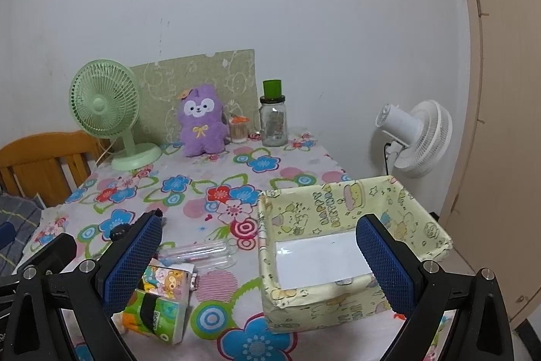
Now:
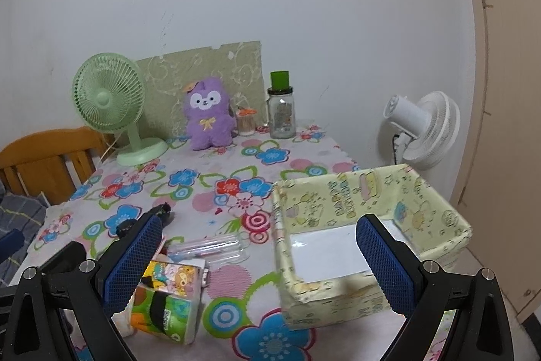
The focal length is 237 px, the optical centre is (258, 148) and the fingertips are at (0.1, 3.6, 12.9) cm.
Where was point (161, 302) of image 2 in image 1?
[151, 303]
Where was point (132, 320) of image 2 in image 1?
[123, 320]
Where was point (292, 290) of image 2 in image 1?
[270, 296]
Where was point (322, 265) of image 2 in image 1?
[306, 273]
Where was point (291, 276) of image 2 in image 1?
[270, 283]
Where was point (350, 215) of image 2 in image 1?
[335, 224]
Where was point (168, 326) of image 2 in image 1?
[157, 326]
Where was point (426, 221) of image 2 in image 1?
[409, 231]
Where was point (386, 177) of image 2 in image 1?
[371, 188]
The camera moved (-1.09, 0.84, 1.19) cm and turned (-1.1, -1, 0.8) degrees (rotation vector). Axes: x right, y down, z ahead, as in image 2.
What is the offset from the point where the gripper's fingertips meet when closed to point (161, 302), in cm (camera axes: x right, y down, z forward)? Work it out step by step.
Same point in image 1: (151, 303)
Lens distortion: too large to triangulate
Depth by eye ≈ 19.6 cm
Right of the camera ≈ -10.2 cm
Down from the camera ≈ 16.2 cm
Offset = (right, down, depth) - fingertips = (-10.2, 16.2, 19.6) - (0.1, 3.6, 12.9) = (-10.3, 12.6, 6.7) cm
Between the fingers? no
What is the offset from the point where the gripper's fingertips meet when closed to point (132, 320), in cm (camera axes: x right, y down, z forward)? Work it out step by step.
Same point in image 1: (123, 320)
Lens distortion: too large to triangulate
Depth by eye ≈ 18.4 cm
Right of the camera ≈ -14.1 cm
Down from the camera ≈ 19.3 cm
Offset = (right, down, depth) - fingertips = (-14.1, 19.3, 18.4) - (0.1, 3.6, 12.9) = (-14.2, 15.7, 5.5) cm
Between the fingers? no
